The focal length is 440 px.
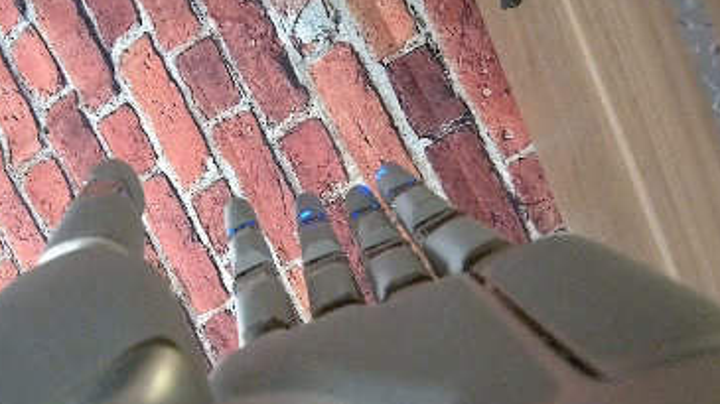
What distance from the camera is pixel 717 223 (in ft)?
0.90

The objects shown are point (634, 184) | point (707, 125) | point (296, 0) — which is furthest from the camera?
point (296, 0)

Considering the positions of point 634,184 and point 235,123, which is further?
point 235,123

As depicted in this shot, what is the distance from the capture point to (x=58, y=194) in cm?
52.8

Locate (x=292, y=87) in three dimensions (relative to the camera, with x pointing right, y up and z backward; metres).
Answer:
(-0.081, 0.123, -0.506)

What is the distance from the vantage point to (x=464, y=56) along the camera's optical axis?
0.50 m

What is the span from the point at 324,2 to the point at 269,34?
0.07 metres

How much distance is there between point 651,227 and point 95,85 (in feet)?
1.90

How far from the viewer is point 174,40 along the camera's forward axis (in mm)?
501

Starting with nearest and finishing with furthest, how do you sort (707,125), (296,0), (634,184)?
(707,125) < (634,184) < (296,0)

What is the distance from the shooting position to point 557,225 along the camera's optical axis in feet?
1.72

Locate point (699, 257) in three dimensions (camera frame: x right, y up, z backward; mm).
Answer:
(195, -30, -304)

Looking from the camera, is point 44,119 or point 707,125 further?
point 44,119

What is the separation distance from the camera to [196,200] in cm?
52.8

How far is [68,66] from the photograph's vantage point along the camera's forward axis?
51.0 centimetres

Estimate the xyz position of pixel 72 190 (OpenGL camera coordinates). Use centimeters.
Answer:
(-38.8, 1.5, -52.9)

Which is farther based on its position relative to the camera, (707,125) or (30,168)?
(30,168)

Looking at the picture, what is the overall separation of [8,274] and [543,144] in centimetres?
69.0

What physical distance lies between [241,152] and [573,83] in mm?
339

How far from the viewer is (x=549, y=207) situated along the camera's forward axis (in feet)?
1.71

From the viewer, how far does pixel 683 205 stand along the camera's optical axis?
29.7 cm

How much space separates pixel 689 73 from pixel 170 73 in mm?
478

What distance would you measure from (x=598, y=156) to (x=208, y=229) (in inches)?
16.03
